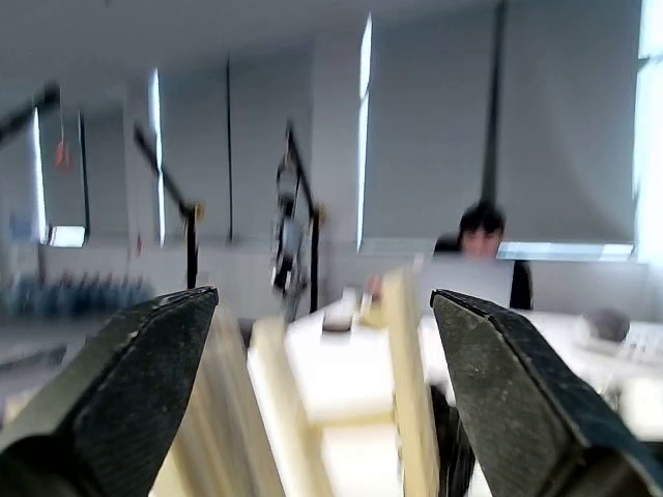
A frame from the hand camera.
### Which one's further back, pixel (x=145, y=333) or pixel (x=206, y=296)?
Pixel (x=206, y=296)

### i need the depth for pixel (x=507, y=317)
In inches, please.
Roughly 2.8 in

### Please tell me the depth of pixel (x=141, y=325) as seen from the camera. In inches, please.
Roughly 2.5 in

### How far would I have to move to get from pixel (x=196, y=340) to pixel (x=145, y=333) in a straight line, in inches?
Roughly 0.9 in

